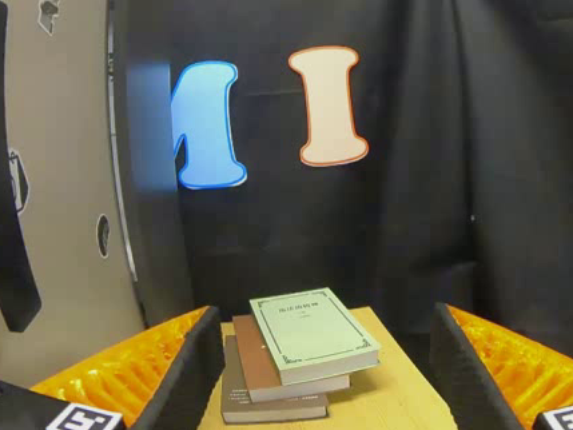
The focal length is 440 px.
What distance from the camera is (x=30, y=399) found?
3.09 inches

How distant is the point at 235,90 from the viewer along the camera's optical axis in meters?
0.898

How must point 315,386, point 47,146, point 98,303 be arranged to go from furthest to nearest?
point 315,386
point 98,303
point 47,146

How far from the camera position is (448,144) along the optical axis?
98.5 cm

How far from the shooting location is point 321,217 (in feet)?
3.344

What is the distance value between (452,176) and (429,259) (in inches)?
9.89

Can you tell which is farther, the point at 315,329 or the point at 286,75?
the point at 286,75

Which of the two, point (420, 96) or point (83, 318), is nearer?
point (83, 318)

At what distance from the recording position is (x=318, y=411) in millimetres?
571

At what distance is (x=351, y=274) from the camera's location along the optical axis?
107.7 cm

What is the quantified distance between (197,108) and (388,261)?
64.1 cm

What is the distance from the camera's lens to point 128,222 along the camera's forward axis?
42.2cm

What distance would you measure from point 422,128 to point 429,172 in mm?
126

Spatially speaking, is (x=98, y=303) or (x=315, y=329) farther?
(x=315, y=329)

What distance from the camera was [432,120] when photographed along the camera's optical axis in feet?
3.228

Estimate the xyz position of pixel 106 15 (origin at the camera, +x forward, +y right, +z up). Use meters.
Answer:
(0.353, -0.185, 0.213)

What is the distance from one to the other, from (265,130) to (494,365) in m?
0.881

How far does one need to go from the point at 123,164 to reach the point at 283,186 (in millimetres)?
595

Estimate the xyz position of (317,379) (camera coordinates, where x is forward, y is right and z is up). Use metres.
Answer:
(0.591, 0.039, -0.279)

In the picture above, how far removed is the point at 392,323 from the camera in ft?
3.700

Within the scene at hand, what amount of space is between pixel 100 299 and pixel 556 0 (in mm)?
925

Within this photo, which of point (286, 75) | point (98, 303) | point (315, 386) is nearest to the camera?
point (98, 303)

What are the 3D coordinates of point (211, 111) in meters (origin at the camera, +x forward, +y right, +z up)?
(0.893, -0.166, 0.250)
